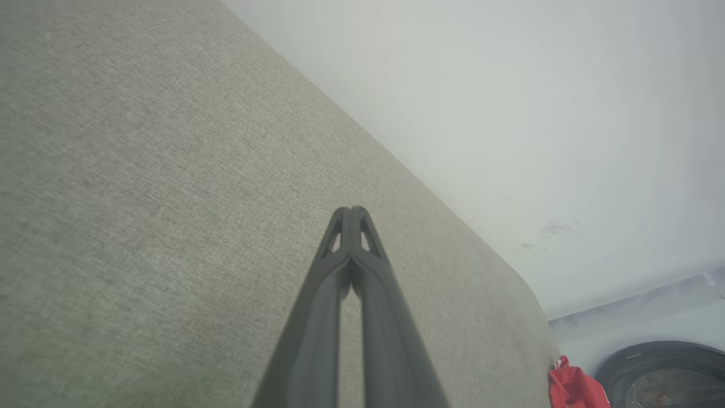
depth at the spot at (190, 54) = 24.8 cm
the spot at (97, 303) camera range = 12.1 cm
the garment at (572, 387) distance from viewpoint = 40.9 cm
further back: the spot at (594, 302) or the spot at (271, 214) = the spot at (594, 302)
Euclidean the spot at (97, 303)–the garment at (572, 387) = 59.0 cm
depth at the spot at (323, 284) = 6.9 cm
real distance the spot at (594, 302) to the spot at (645, 297) = 16.4 cm
point-to-point distance the spot at (323, 284)–the spot at (190, 54) = 27.3 cm
